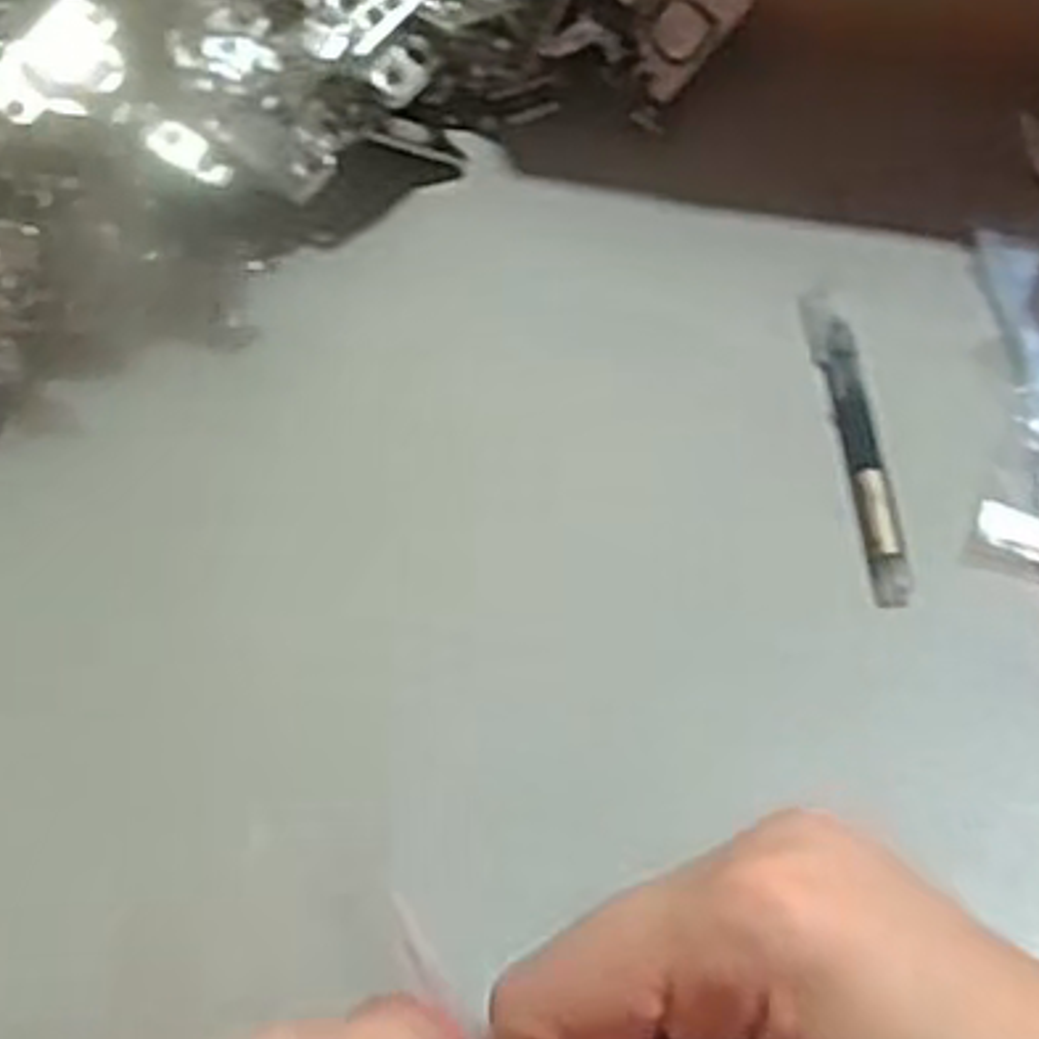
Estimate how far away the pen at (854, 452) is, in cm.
56.4
